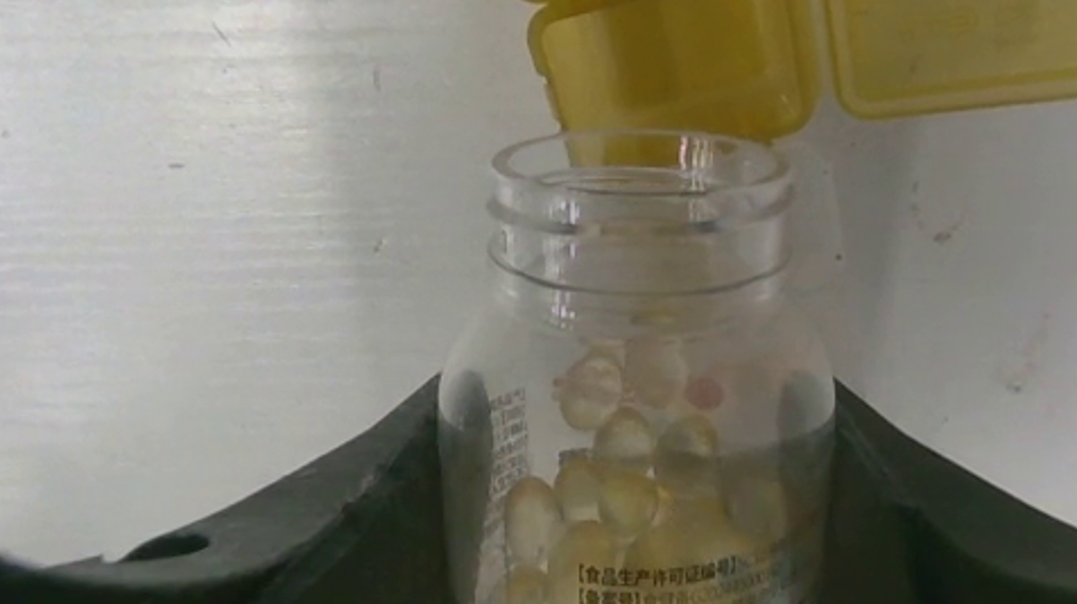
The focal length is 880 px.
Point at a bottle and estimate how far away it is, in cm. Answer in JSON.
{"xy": [639, 390], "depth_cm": 9.6}
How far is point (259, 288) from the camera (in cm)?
16.9
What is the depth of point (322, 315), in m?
0.17
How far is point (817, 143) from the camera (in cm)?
16.0
